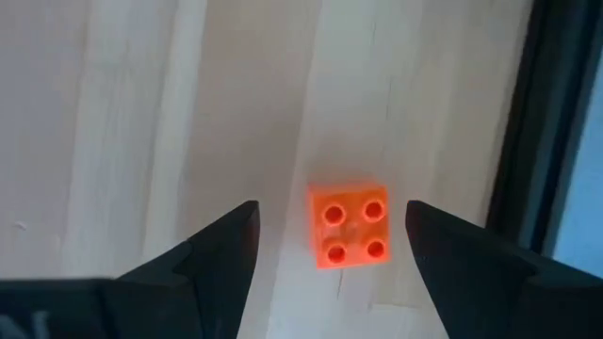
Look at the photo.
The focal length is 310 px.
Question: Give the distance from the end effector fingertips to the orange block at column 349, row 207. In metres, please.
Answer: About 0.016 metres straight-line.

